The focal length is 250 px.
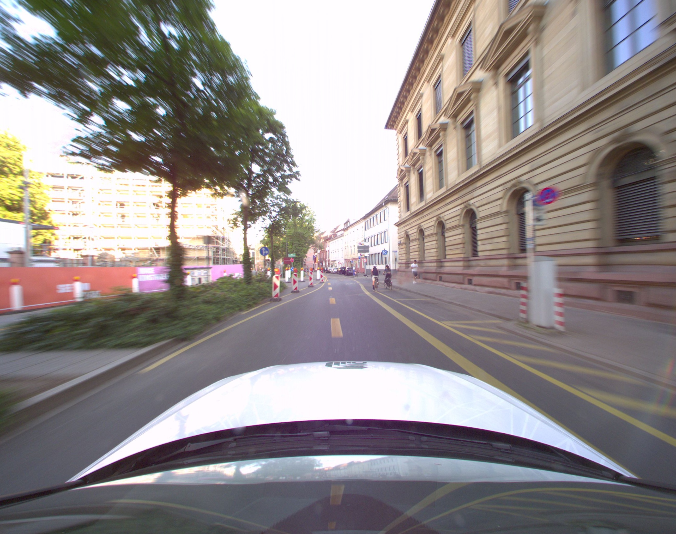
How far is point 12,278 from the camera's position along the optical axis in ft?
36.6

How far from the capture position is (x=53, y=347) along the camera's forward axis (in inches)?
173

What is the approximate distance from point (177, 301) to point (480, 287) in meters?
12.3

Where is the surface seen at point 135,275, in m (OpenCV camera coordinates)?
(-14.24, 0.70, 17.36)

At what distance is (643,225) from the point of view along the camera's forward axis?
6.40m

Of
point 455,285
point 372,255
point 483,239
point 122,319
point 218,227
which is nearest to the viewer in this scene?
point 122,319

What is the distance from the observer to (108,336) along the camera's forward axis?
469 centimetres

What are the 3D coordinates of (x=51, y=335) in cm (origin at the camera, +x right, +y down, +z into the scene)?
(-537, 128, 467)

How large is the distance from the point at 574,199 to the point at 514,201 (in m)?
3.02

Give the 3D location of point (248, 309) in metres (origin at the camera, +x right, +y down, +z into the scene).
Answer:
(-3.40, 1.57, 9.11)

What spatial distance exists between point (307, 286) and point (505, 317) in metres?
14.6

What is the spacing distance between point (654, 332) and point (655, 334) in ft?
0.23

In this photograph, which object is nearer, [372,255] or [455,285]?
[455,285]

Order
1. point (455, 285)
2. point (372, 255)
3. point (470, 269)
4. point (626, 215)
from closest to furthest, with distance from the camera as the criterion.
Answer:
point (626, 215) → point (470, 269) → point (455, 285) → point (372, 255)

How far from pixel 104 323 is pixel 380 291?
12.8 meters

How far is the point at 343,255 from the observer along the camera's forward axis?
71138 mm

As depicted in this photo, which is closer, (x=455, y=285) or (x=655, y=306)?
(x=655, y=306)

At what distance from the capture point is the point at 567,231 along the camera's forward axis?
7893 mm

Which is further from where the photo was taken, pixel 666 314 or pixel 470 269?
pixel 470 269

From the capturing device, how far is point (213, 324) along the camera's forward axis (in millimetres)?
6777

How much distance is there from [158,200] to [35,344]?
3.89m

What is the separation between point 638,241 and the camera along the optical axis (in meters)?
6.58

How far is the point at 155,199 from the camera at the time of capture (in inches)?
268
